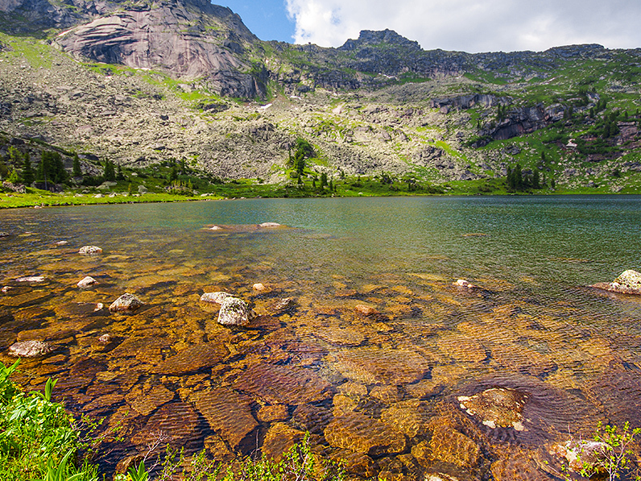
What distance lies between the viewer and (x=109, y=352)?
1265cm

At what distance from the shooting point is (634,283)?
76.5 ft

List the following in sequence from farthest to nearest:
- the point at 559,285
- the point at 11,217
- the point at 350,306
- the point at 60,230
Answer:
1. the point at 11,217
2. the point at 60,230
3. the point at 559,285
4. the point at 350,306

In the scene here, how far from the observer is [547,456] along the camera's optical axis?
9.20 m

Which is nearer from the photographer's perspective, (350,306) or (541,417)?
(541,417)

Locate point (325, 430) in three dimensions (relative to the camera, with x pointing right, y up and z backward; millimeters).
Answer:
(80, -5405, -9593)

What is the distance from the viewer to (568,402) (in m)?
11.4

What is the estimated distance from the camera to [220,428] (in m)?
9.31

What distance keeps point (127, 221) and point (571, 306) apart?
6418 centimetres

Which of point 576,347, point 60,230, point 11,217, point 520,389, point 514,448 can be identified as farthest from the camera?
point 11,217

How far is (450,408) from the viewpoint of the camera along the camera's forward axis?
35.6 ft

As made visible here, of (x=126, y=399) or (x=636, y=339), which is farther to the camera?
(x=636, y=339)

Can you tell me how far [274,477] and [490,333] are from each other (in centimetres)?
1315

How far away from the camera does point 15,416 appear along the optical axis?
6336 mm

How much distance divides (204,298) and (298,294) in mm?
5819

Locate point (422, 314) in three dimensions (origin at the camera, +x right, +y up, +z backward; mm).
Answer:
(5388, -3977, -18293)

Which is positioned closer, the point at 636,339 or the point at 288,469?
the point at 288,469

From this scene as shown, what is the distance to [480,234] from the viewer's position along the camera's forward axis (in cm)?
4874

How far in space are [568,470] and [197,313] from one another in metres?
15.2

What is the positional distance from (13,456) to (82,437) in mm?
2568

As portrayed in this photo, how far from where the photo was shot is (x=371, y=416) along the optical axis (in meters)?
10.3

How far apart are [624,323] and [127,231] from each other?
52044 millimetres

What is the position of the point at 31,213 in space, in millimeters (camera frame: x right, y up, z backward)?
(-64795, 6083, -67712)
